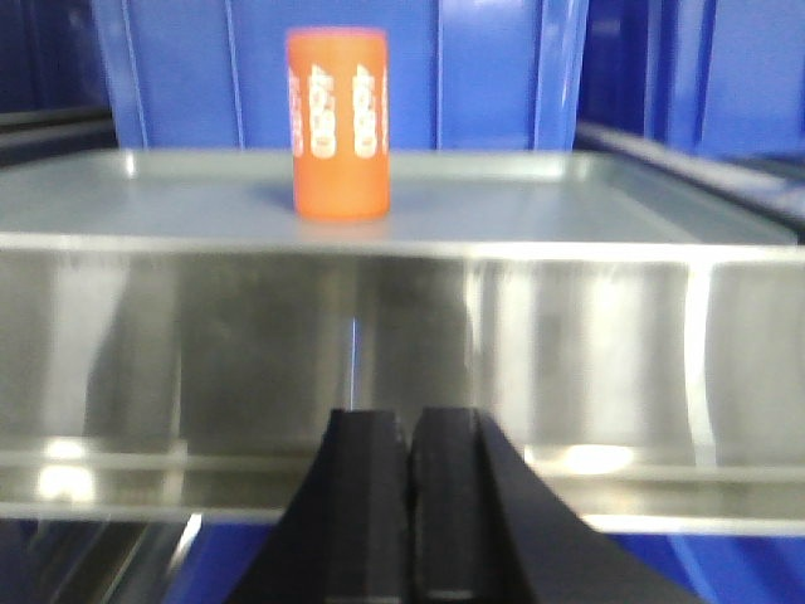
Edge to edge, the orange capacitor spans 4 cm.
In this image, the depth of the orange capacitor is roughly 27 cm.
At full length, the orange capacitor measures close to 8 cm.
